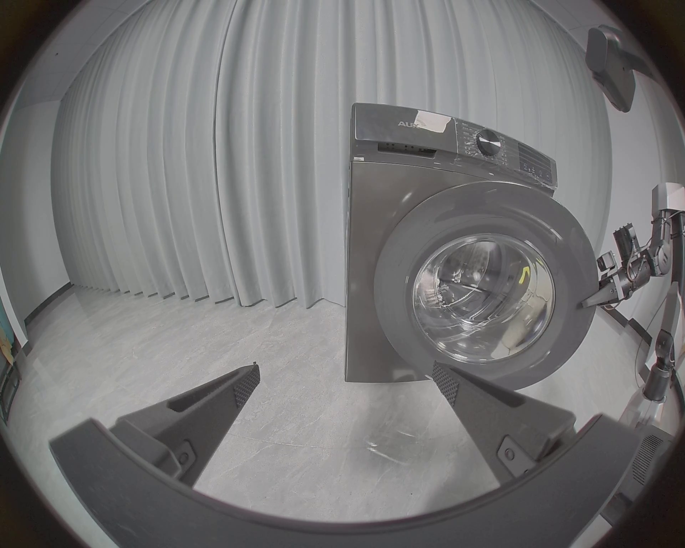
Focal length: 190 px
point [264, 176] camera depth - 789 mm
the machine at [428, 214] z distance from camera - 343 mm
nearer the camera, point [294, 209] or point [351, 192] - Point [351, 192]
